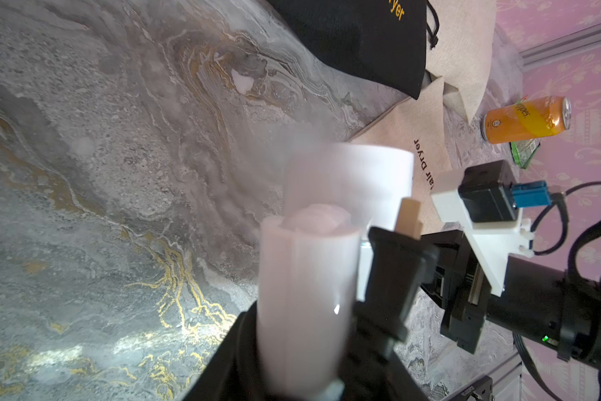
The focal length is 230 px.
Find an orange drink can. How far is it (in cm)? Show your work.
Pixel: (526, 120)
Edges: (523, 100), (529, 139)
Span in the image = sqrt((529 - 523)**2 + (139 - 100)**2) = 39 px
True span ~ 6.8 cm
Distance = focal length * true span / span in the image = 230 * 6.8 / 39 = 40.1 cm
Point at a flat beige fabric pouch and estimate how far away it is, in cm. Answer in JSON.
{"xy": [408, 122], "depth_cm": 34.6}
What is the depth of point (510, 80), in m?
0.57
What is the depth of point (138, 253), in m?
0.17
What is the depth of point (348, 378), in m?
0.06
